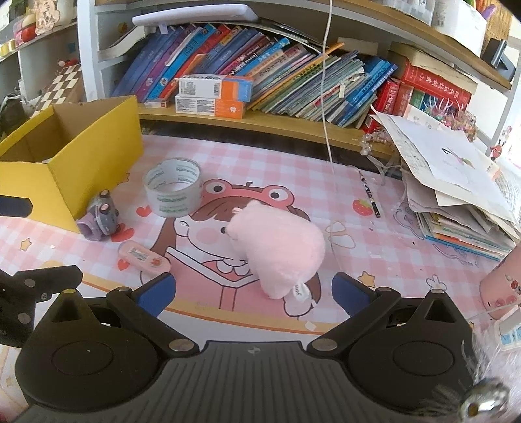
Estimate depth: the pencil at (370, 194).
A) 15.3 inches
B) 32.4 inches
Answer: A)
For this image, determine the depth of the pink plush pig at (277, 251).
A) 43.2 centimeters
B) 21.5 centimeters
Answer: B)
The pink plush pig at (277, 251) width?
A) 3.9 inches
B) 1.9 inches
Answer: A)
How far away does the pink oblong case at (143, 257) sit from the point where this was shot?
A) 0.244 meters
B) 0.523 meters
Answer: A)
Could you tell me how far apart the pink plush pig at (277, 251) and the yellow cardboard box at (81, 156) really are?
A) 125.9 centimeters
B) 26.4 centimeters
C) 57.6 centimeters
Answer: B)
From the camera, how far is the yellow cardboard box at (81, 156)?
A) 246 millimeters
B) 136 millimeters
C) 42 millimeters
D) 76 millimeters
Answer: A)
